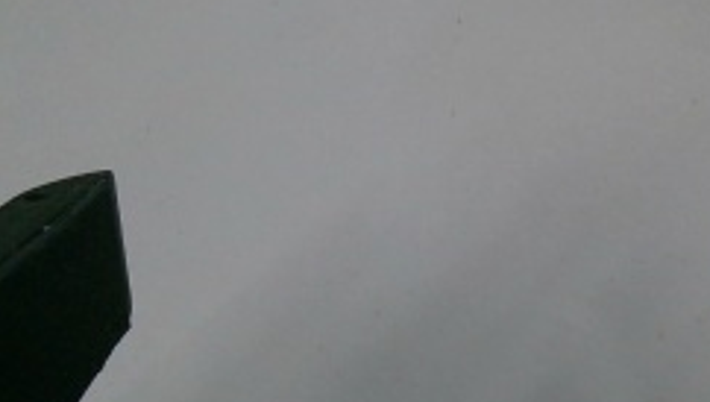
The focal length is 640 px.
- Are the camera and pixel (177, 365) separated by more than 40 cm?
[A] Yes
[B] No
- B
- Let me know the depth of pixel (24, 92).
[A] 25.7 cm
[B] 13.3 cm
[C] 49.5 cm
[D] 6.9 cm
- A
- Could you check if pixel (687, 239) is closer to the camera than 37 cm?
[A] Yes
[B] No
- A
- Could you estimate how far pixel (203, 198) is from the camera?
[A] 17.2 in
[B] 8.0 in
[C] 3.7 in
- B
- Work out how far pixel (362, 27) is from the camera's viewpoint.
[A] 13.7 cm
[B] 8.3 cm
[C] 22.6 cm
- C
